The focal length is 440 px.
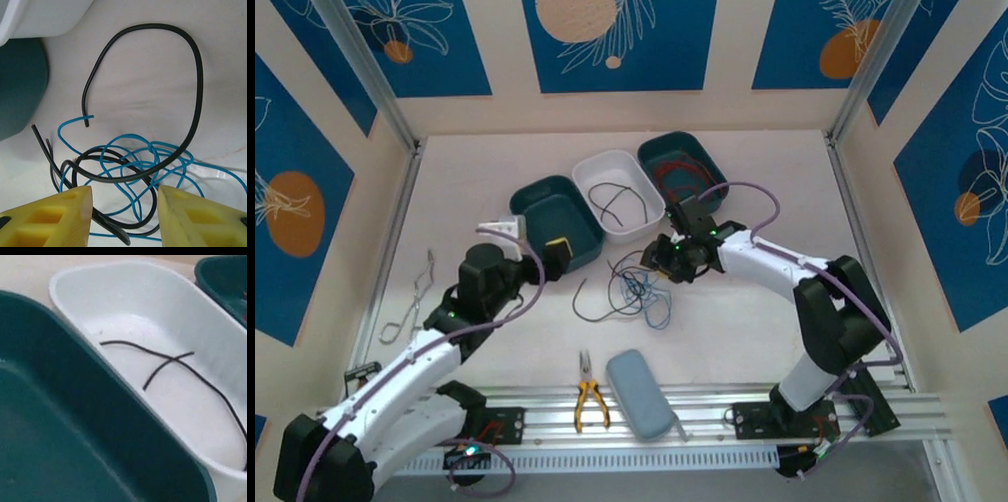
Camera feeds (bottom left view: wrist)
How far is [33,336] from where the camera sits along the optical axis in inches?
13.87

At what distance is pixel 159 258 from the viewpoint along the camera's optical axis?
0.597 meters

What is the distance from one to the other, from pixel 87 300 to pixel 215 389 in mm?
150

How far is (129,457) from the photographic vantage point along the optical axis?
314 mm

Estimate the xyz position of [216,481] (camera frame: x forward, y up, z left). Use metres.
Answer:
(0.281, -0.069, -0.062)

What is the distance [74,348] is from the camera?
1.074 feet

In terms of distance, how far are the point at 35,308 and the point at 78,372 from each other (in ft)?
0.194

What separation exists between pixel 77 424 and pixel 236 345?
175 millimetres

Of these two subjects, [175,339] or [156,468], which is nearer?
[156,468]

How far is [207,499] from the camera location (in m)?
0.260

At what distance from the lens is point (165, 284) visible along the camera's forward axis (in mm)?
451

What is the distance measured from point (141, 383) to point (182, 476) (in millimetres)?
139

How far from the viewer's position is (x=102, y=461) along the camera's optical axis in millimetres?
328

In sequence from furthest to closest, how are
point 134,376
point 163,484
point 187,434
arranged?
point 134,376 → point 187,434 → point 163,484

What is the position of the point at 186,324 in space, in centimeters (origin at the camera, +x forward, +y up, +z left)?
(45.0, 5.6, -6.6)

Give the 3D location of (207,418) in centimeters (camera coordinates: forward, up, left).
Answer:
(39.9, -3.8, -7.9)

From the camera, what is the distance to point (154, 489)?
0.996 feet

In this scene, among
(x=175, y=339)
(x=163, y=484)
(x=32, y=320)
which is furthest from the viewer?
(x=175, y=339)

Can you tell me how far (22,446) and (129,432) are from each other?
0.262ft

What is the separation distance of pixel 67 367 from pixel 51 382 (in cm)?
2.6

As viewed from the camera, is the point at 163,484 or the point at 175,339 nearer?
the point at 163,484

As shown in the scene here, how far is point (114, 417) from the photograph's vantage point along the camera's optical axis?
31.5 cm

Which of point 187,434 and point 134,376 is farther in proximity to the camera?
point 134,376
